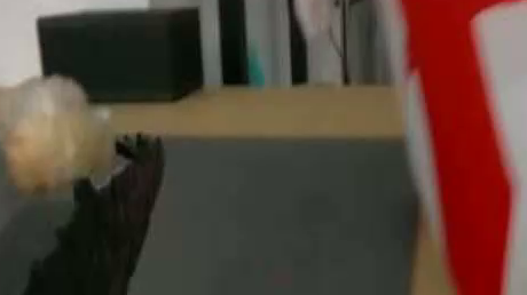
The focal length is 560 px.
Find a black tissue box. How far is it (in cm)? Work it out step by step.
Pixel: (131, 56)
Edges: (41, 58), (201, 54)
Apparent size = sqrt((201 - 41)**2 + (58 - 54)**2) = 160 px
True size ~ 22.9 cm
Distance from the camera = focal length * true size / apparent size = 560 * 22.9 / 160 = 80.2 cm
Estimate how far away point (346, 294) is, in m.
0.352
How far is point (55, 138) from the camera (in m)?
0.478
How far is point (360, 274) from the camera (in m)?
0.371
